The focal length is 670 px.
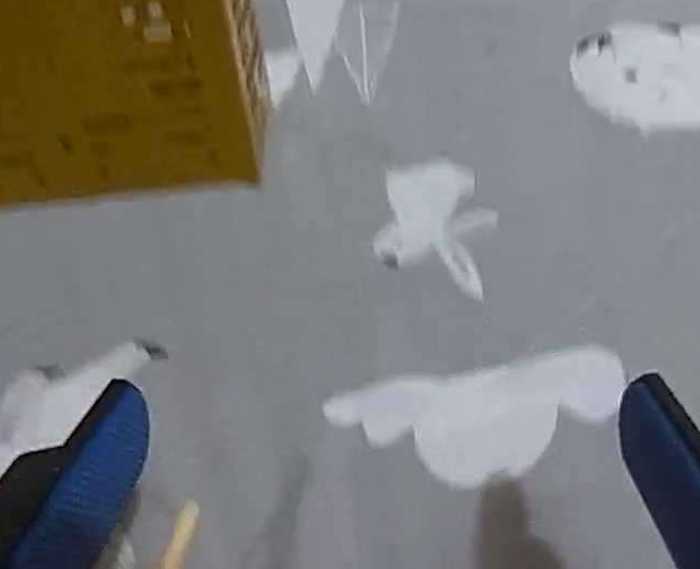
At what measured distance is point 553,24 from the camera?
0.314 m

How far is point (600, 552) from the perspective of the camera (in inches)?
5.63

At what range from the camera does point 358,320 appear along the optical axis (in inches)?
7.90

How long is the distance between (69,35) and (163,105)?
0.043 m

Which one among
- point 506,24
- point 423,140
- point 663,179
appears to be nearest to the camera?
point 663,179

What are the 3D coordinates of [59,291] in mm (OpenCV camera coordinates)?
(-101, 4, 221)

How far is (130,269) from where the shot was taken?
0.741 feet

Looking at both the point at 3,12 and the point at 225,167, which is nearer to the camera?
the point at 3,12

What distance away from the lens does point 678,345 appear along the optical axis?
7.07 inches

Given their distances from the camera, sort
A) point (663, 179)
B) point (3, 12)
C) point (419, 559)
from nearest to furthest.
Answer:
point (419, 559) < point (3, 12) < point (663, 179)

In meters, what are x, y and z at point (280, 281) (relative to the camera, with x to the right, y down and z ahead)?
(-0.022, -0.001, 0.214)

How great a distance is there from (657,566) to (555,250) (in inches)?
4.24

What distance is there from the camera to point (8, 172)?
247mm

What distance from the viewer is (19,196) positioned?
25.6cm

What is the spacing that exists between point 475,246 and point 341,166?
6.6 centimetres

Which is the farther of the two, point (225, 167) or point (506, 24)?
point (506, 24)

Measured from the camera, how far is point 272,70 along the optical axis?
30.9cm

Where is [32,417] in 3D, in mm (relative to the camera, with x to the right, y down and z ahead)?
(-95, 42, 184)

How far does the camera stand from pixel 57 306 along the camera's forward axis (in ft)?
0.707

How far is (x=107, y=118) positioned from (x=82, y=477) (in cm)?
17.3

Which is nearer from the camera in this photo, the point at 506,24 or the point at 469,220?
the point at 469,220

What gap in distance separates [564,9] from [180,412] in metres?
0.280

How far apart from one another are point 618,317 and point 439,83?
144 mm
